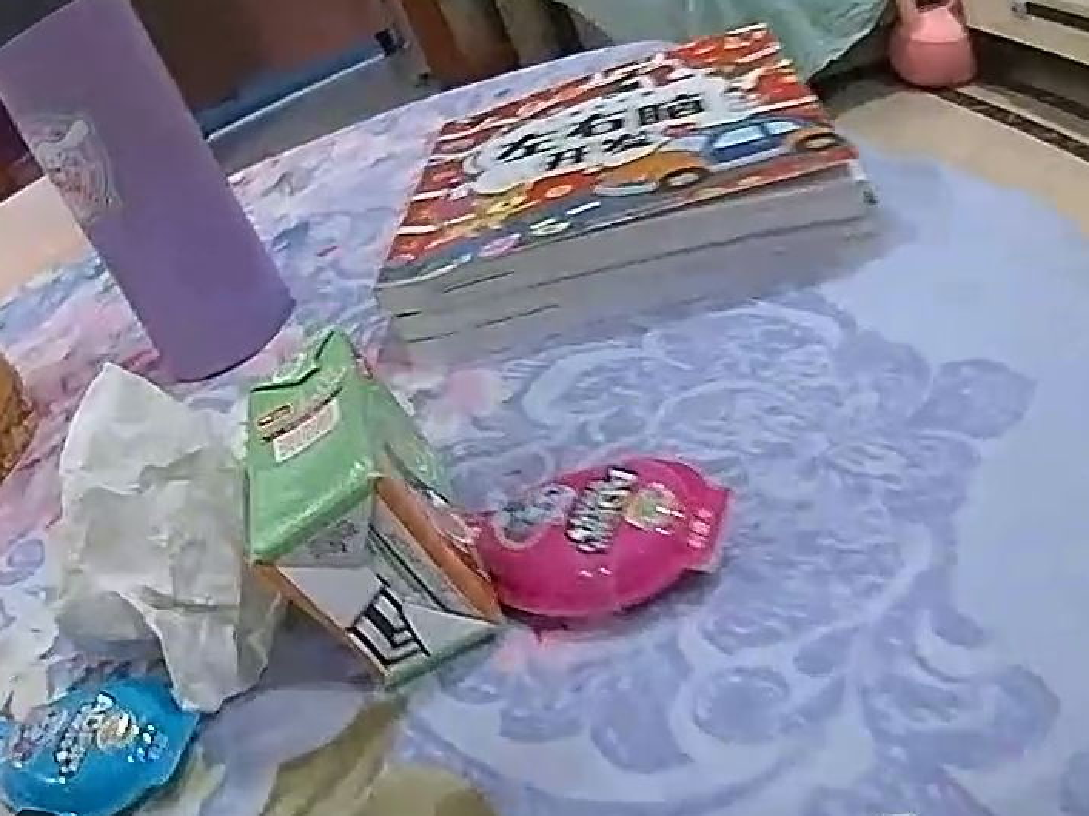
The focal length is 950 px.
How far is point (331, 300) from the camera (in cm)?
37.5
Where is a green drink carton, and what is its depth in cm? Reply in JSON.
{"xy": [358, 496], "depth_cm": 17.8}
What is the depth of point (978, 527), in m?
0.17
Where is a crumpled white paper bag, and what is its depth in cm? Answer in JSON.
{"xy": [165, 527], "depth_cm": 21.4}
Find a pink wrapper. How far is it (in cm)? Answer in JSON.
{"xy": [604, 535], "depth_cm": 19.5}
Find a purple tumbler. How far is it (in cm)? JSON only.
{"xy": [134, 188], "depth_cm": 32.3}
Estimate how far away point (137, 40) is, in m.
0.30
